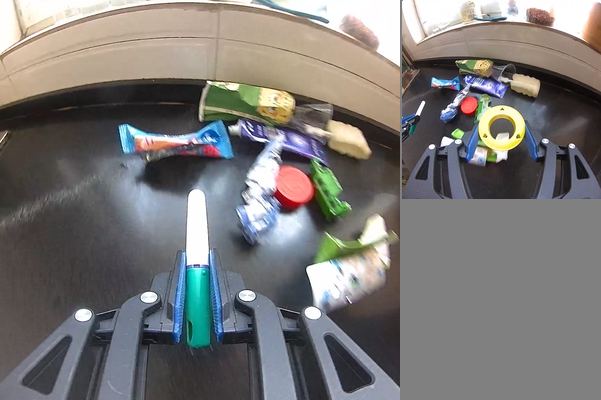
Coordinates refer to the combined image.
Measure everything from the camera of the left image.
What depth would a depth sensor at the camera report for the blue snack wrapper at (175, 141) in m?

0.212m.

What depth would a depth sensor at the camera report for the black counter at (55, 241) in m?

0.195m.

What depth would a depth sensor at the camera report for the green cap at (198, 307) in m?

0.101m.

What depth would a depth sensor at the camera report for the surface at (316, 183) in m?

0.224m.

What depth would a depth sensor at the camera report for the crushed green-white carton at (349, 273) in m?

0.151m.

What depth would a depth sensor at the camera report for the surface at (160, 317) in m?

0.071m.

